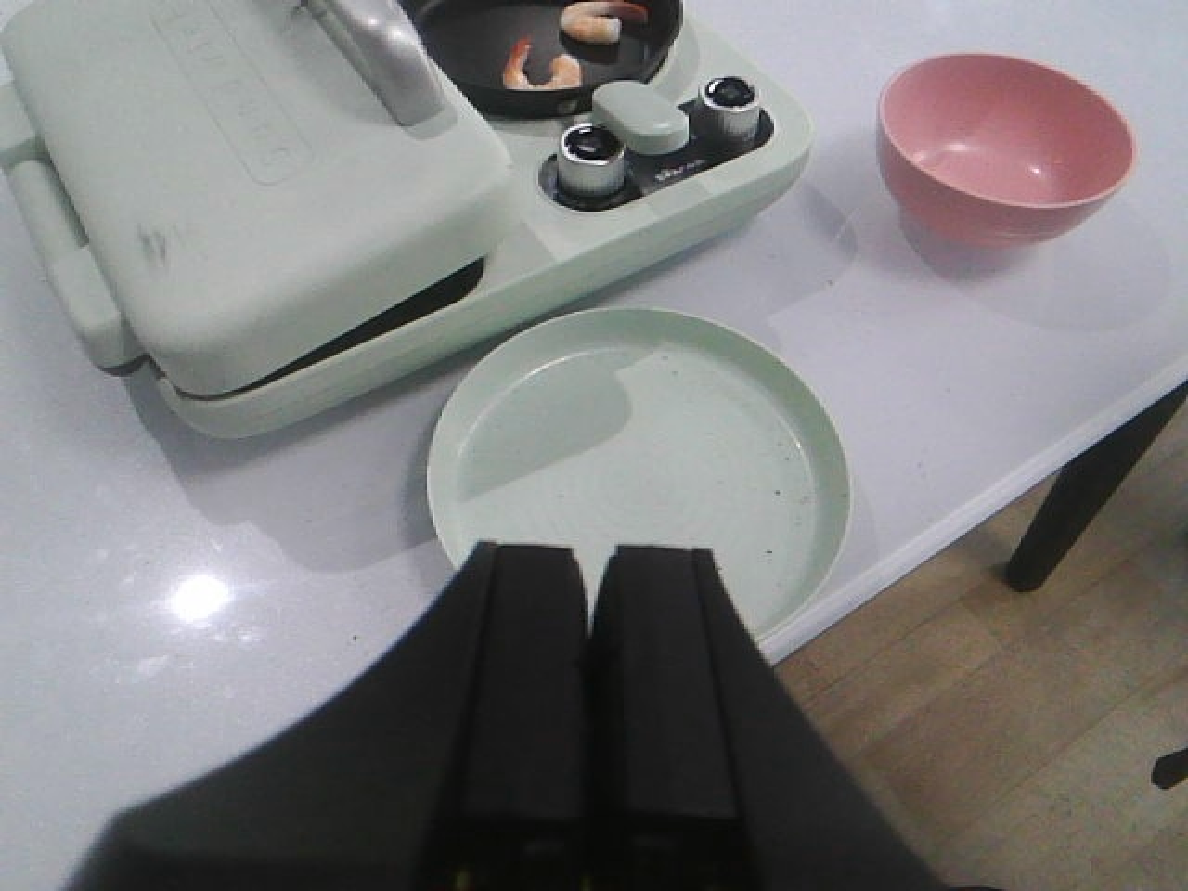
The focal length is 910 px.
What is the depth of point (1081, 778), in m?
1.122
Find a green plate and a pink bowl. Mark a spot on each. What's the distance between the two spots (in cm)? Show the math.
Green plate: pixel (613, 427), depth: about 43.2 cm
Pink bowl: pixel (999, 149), depth: about 55.2 cm
Gap across the image: about 28.6 cm
Depth gap = 55.2 - 43.2 = 12.0 cm
Distance = sqrt(gap across the image^2 + depth gap^2) = sqrt(28.6^2 + 12.0^2) = 31.0 cm
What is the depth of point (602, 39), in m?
0.530
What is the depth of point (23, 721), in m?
0.349
